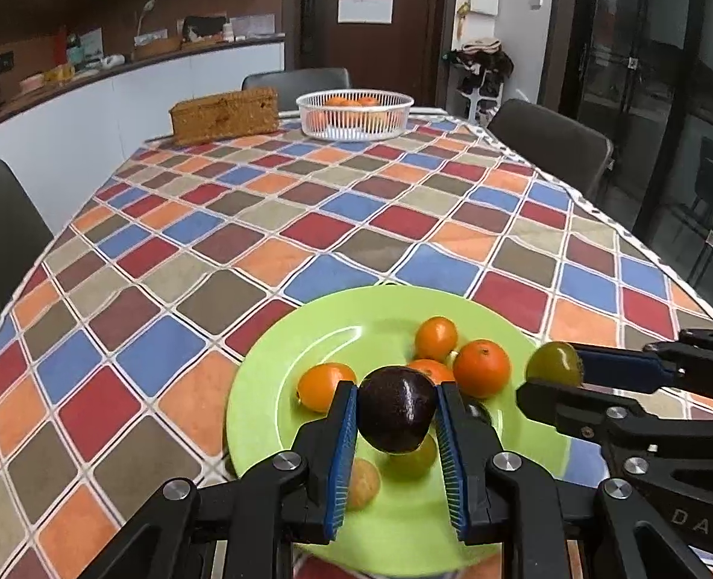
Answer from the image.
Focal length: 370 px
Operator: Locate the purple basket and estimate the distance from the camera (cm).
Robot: There isn't a purple basket in this view.
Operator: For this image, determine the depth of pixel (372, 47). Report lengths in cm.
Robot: 192.9 cm
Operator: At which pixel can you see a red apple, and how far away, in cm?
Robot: The camera can't see the red apple from here.
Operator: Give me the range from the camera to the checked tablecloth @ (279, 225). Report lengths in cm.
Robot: 43.3 cm
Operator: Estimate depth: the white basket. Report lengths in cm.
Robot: 68.3 cm
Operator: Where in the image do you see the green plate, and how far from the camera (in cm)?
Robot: (304, 346), 26.2 cm
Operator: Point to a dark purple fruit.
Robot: (396, 409)
